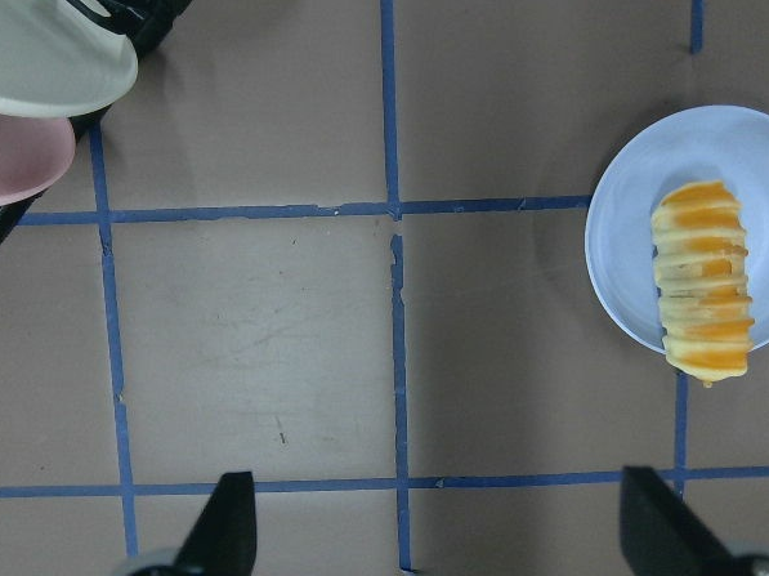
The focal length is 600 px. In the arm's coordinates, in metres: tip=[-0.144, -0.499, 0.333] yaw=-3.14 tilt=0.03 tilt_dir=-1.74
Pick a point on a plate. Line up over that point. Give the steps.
Plate: pixel (738, 144)
Where the gripper would land: (402, 303)
Error right in the picture ≈ 0.271 m
Error up in the picture ≈ 0.124 m
Picture right, in the arm's axes = (cos(yaw), sin(yaw)) = (cos(-3.14), sin(-3.14)) = (-1.000, -0.002)
Picture up, in the arm's axes = (-sin(yaw), cos(yaw)) = (0.002, -1.000)
Move = error right × picture right + error up × picture up = 0.271 × (-1.000, -0.002) + 0.124 × (0.002, -1.000) = (-0.271, -0.125) m
New position = tip + move = (-0.144, -0.499) + (-0.271, -0.125) = (-0.415, -0.624) m
Length of the move = √((-0.271)² + (-0.125)²) = 0.298 m
Lined up to begin with (within 0.02 m)? 0.298 ≥ 0.02, so no
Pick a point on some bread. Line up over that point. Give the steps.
Bread: pixel (698, 235)
Where the gripper would land: (402, 303)
Error right in the picture ≈ 0.221 m
Error up in the picture ≈ 0.054 m
Picture right, in the arm's axes = (cos(yaw), sin(yaw)) = (cos(-3.14), sin(-3.14)) = (-1.000, -0.002)
Picture up, in the arm's axes = (-sin(yaw), cos(yaw)) = (0.002, -1.000)
Move = error right × picture right + error up × picture up = 0.221 × (-1.000, -0.002) + 0.054 × (0.002, -1.000) = (-0.221, -0.054) m
New position = tip + move = (-0.144, -0.499) + (-0.221, -0.054) = (-0.365, -0.553) m
Length of the move = √((-0.221)² + (-0.054)²) = 0.228 m
Lined up to begin with (within 0.02 m)? 0.228 ≥ 0.02, so no
